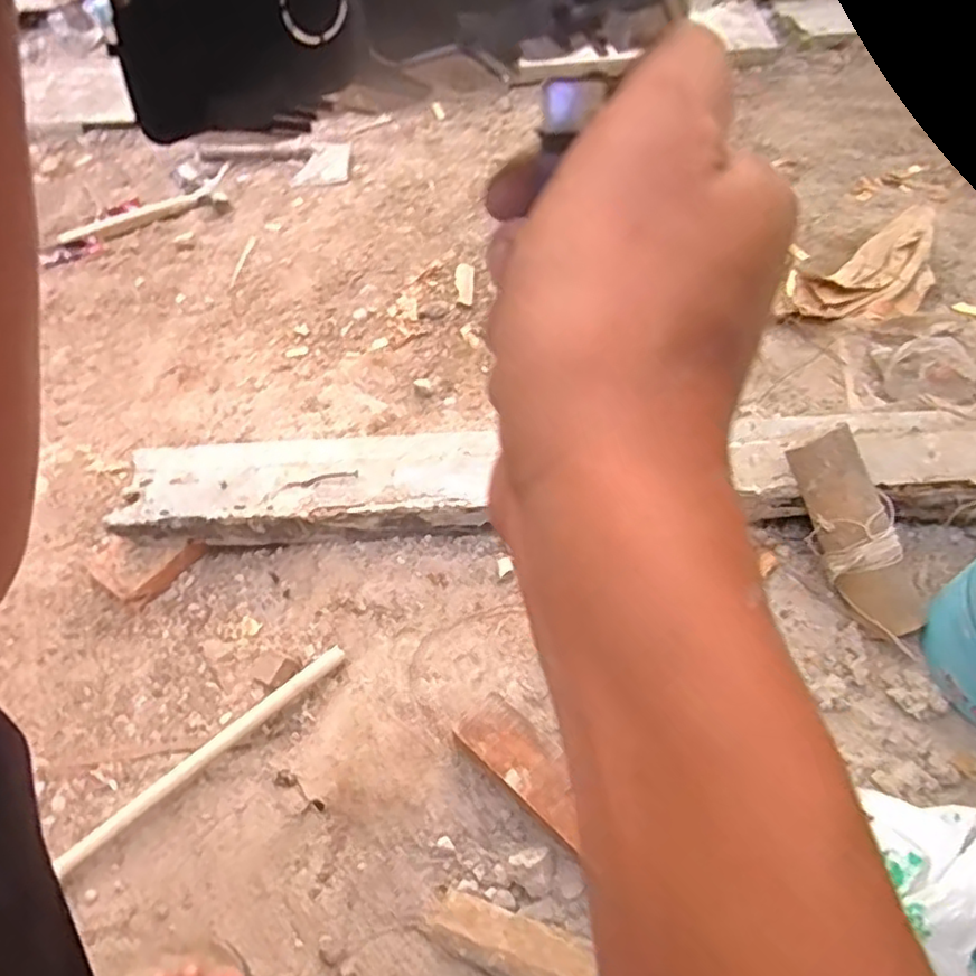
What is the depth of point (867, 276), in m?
0.963
